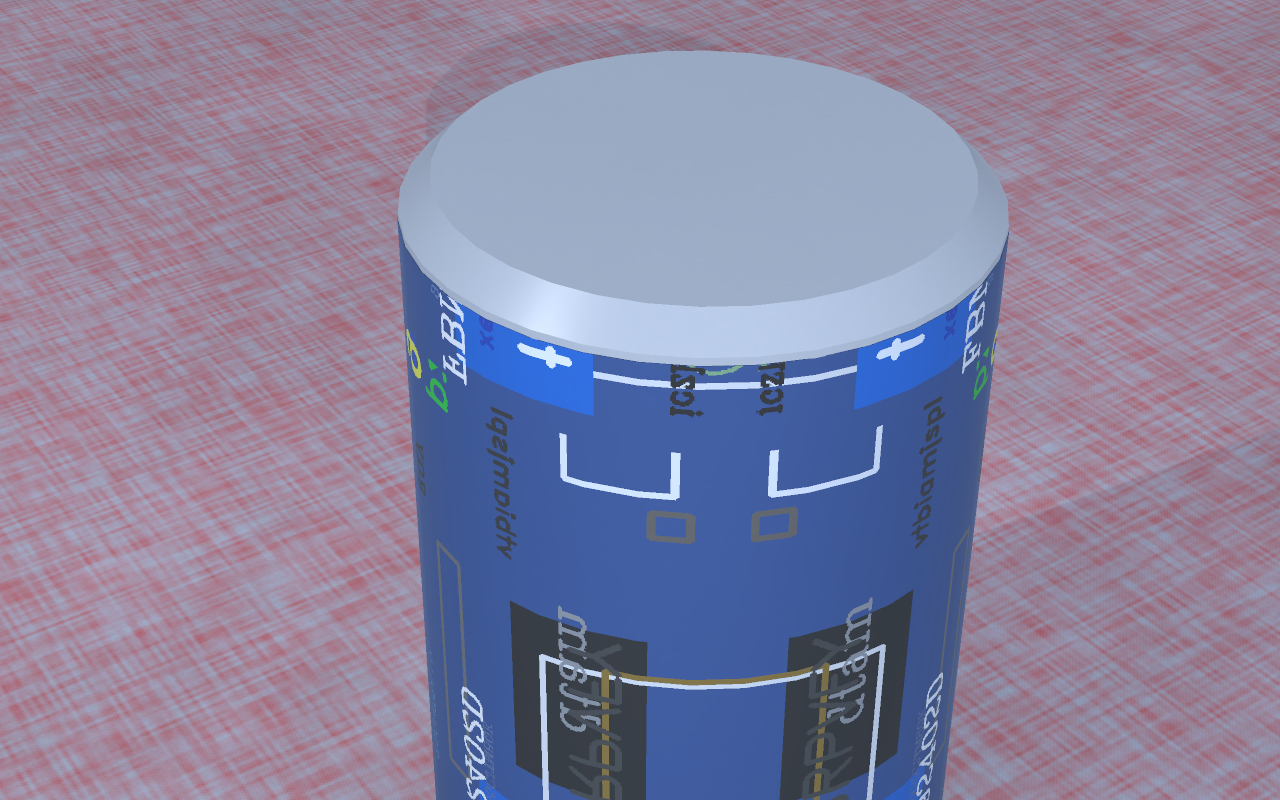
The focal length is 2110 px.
What distance is the can seen at x=697, y=430 from the camera at?
a: 803mm b: 431mm c: 231mm d: 1496mm
c
What distance is the spot at x=765, y=125 from the camera at?
a: 133mm b: 263mm
b
The spot at x=1005, y=305 is how far from the camera?
a: 440mm b: 227mm
a
From where the camera is, is the spot at x=241, y=96 the more distant one compared to the spot at x=813, y=161?
a: Yes b: No
a
Which lies at the greater depth: the spot at x=893, y=283 or the spot at x=147, y=626?
a: the spot at x=147, y=626 b: the spot at x=893, y=283
a
what is distance of the spot at x=417, y=392 to the camera
a: 257mm b: 153mm
a
Using depth, how far is the spot at x=813, y=161 from the can seen at x=697, y=430?
a: 61mm b: 43mm
b
